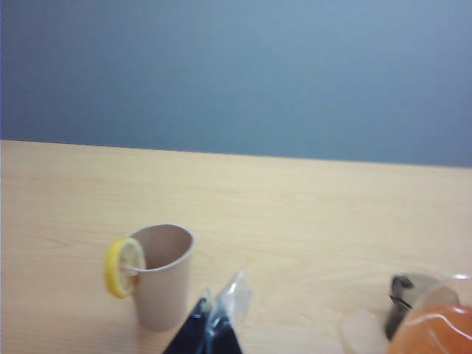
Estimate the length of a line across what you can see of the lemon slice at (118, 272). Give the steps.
Actual size: about 5.4 cm
Endpoints: (108, 292), (136, 239)
Size in the image = sqrt((136 - 108)^2 + (292 - 239)^2) = 60 px
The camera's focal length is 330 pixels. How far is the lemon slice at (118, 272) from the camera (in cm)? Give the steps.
Depth = focal length * actual size / size in the image = 330 * 5.4 / 60 = 29.7 cm
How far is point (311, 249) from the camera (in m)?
0.483
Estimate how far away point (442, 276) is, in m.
0.440
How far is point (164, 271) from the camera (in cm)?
31.2
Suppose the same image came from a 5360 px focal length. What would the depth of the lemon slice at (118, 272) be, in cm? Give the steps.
Depth = focal length * actual size / size in the image = 5360 * 5.4 / 60 = 482.4 cm
